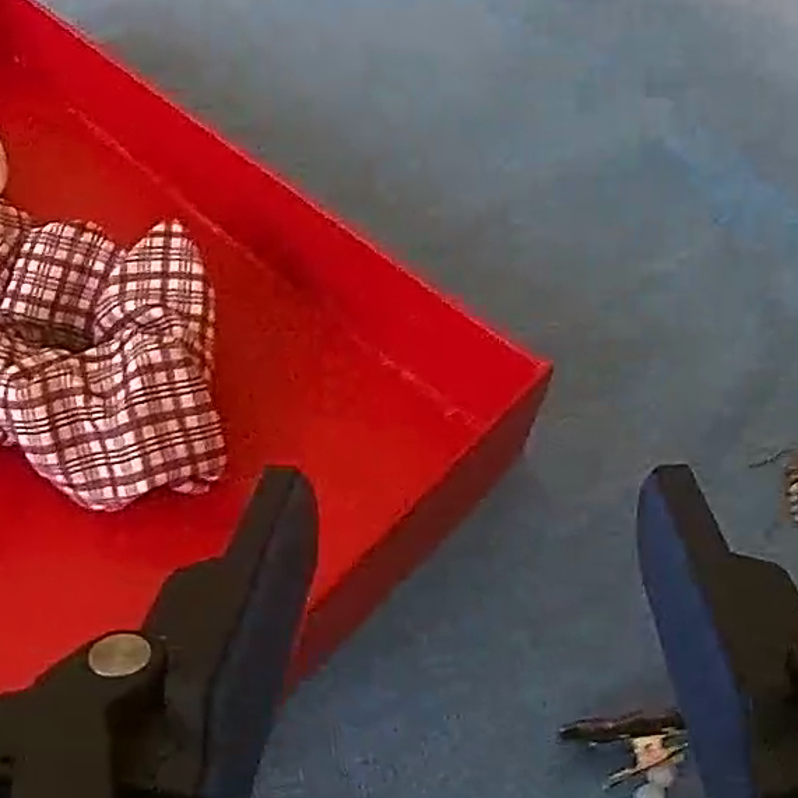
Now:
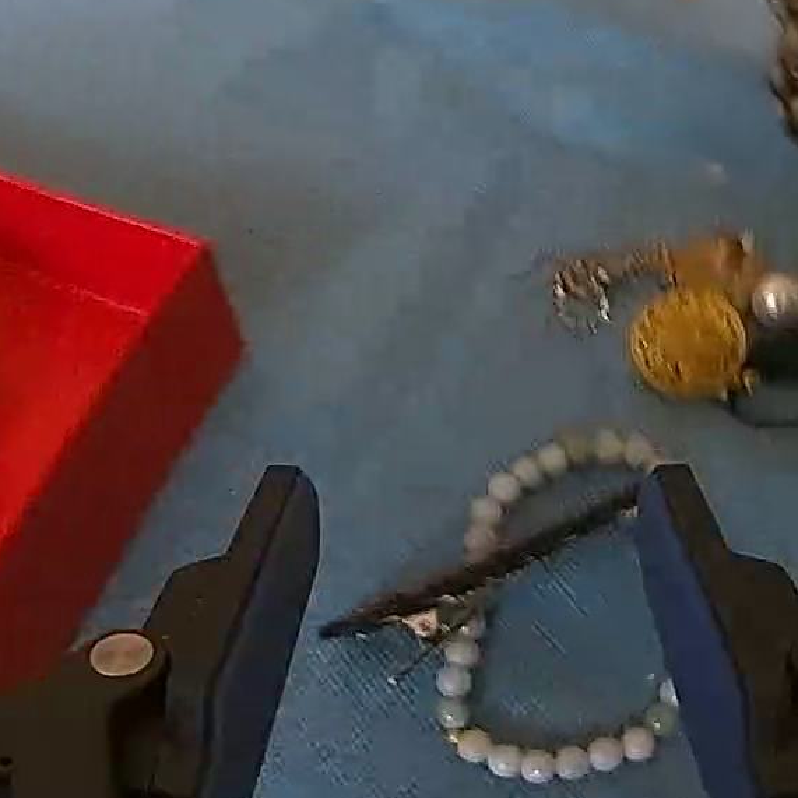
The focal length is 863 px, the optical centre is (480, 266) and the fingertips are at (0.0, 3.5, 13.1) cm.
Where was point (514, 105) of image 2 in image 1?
[778, 300]
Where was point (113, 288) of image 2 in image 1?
[416, 364]
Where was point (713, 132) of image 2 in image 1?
out of view
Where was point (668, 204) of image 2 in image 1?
out of view
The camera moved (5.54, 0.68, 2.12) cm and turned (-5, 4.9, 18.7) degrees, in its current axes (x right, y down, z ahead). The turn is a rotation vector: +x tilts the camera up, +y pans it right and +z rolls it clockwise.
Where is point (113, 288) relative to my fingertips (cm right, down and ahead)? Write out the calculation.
In image 1: (416, 364)
Lens distortion: too large to triangulate
Depth ≈ 18.3 cm
Right of the camera ≈ -8.3 cm
Down from the camera ≈ 0.5 cm
From the fingertips = (right, down, depth) - fingertips = (-8.3, 0.5, 18.3) - (0.0, 3.5, 13.1) = (-8.3, -3.0, 5.2) cm
Between the fingers? no
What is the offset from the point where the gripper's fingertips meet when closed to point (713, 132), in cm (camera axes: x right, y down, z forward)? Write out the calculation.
In image 1: out of view, so can't triangulate
Depth ≈ 22.3 cm
Right of the camera ≈ 6.2 cm
Down from the camera ≈ -3.6 cm
From the fingertips = (right, down, depth) - fingertips = (6.2, -3.6, 22.3) - (0.0, 3.5, 13.1) = (6.2, -7.1, 9.2) cm
Between the fingers? no
